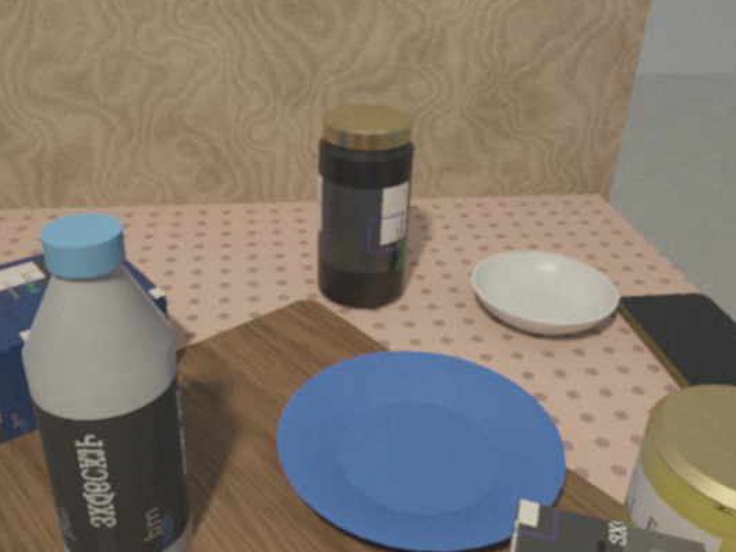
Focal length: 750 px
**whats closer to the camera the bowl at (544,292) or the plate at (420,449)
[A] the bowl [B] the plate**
B

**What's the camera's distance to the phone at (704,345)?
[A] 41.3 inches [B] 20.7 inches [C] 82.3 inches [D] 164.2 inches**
B

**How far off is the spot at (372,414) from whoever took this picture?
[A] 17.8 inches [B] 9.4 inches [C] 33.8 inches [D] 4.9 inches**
A

